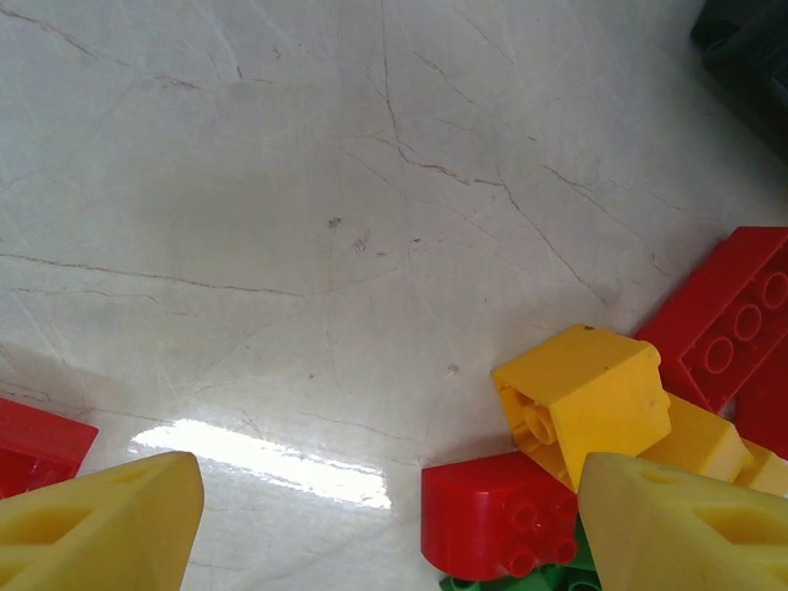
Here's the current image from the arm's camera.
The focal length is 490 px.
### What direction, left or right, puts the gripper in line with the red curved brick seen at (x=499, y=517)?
right

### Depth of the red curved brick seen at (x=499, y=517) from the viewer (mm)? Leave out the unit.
147

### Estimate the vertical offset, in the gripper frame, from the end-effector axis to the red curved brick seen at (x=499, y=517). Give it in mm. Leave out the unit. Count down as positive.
53

